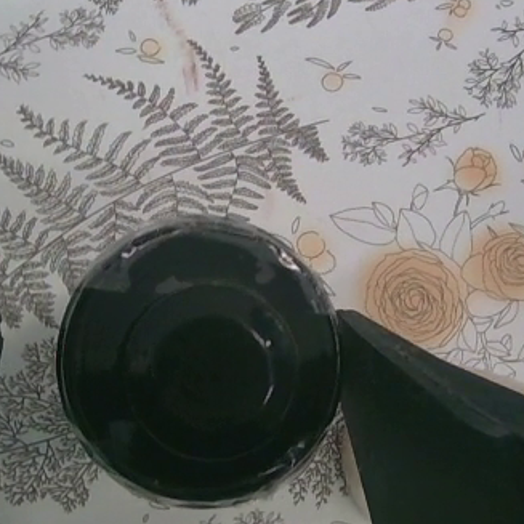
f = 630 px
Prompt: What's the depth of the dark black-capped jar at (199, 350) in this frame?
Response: The dark black-capped jar at (199, 350) has a depth from the camera of 11 centimetres.

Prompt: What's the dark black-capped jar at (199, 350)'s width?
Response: To grasp the dark black-capped jar at (199, 350), the gripper must open about 5 centimetres.

